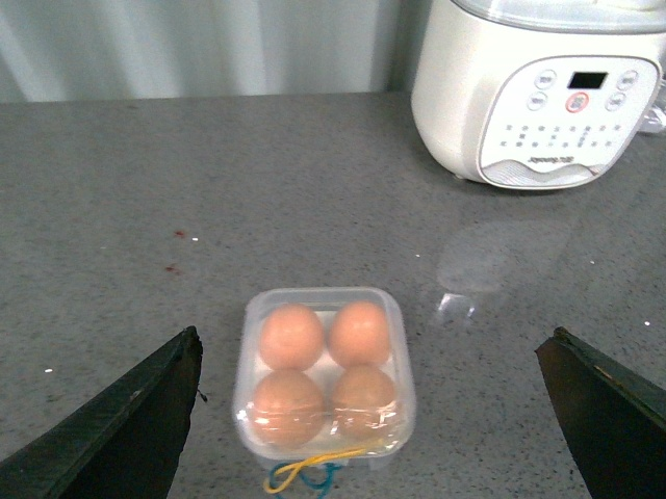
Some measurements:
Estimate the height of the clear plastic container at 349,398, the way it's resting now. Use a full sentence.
The clear plastic container at 349,398 rises 2.4 inches from the work surface.

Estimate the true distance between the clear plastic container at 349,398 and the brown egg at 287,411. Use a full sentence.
Measured in 3D, the distance from the clear plastic container at 349,398 to the brown egg at 287,411 is 1.3 inches.

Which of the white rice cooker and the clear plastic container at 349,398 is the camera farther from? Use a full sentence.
Of the white rice cooker and the clear plastic container at 349,398, the one sitting further away is the white rice cooker.

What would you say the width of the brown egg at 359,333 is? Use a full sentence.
Side to side, the width of the brown egg at 359,333 is about 1.4 inches.

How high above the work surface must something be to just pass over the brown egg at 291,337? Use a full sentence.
The top of the brown egg at 291,337 is 2.3 inches above the work surface.

